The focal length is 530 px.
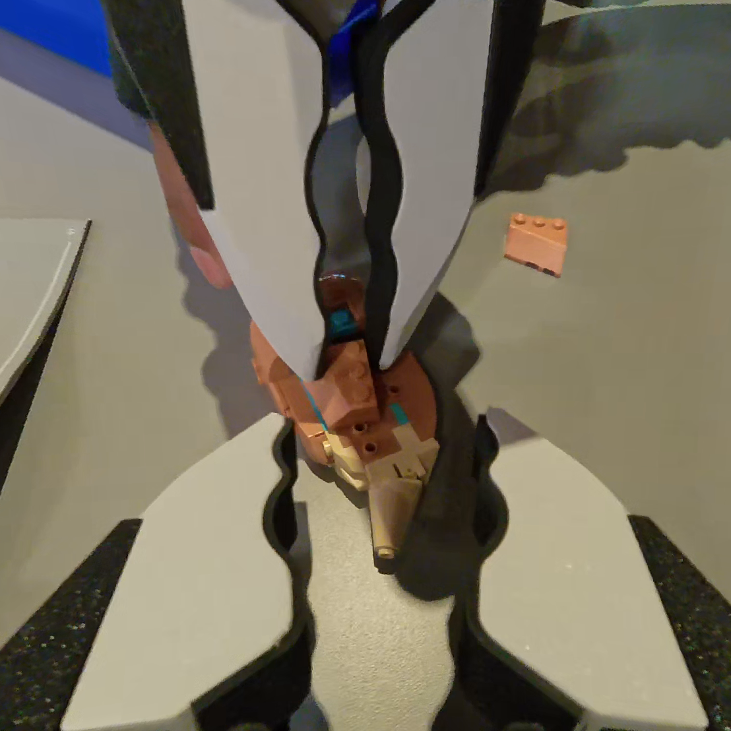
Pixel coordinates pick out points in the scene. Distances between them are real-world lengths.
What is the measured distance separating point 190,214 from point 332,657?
0.127 metres

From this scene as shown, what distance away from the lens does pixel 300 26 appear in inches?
4.73

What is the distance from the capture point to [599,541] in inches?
3.18

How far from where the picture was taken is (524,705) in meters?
0.060

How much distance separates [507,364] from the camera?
0.202 meters

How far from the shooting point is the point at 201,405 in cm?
19.3

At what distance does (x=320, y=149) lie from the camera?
0.280 metres

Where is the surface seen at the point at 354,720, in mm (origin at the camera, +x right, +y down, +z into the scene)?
(-3, 97, 130)

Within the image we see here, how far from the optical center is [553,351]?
205 mm

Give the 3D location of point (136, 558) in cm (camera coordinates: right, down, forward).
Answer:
(-3.6, 3.1, 8.2)

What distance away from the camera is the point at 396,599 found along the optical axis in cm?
15.0

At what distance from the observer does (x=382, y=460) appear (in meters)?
0.158

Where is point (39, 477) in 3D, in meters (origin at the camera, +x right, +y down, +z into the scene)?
(-0.106, 0.038, 0.176)

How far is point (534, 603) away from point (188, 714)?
0.156 feet
